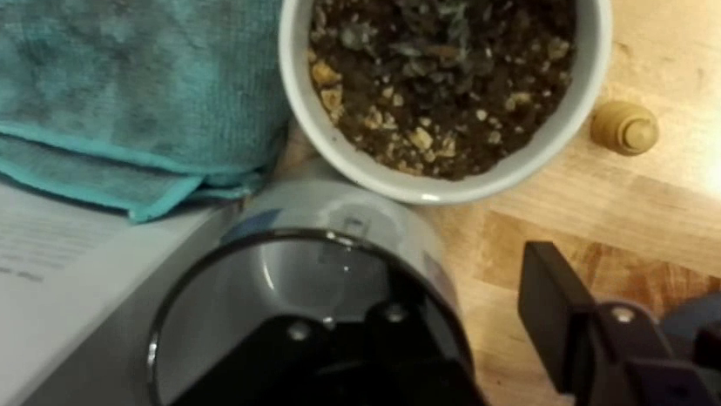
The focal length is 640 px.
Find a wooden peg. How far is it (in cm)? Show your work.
Location: (623, 126)
Opposite edges: (617, 152), (631, 103)
Apparent size = sqrt((631 - 617)^2 + (152 - 103)^2) = 51 px
Real size: about 1.5 cm
Depth = focal length * real size / apparent size = 640 * 1.5 / 51 = 18.8 cm
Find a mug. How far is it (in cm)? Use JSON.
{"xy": [359, 216], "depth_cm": 15.7}
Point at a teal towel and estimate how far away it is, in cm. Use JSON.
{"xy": [54, 31], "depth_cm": 19.7}
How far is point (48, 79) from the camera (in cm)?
20.5
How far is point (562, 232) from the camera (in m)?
0.216
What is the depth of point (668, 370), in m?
0.100
